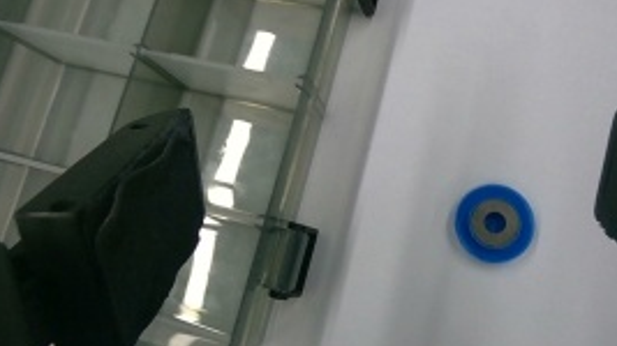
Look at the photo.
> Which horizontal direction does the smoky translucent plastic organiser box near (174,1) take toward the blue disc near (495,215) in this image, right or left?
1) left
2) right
2
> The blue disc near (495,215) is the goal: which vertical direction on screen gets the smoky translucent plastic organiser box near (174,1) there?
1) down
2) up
1
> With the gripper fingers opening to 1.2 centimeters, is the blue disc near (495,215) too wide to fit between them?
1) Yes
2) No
1
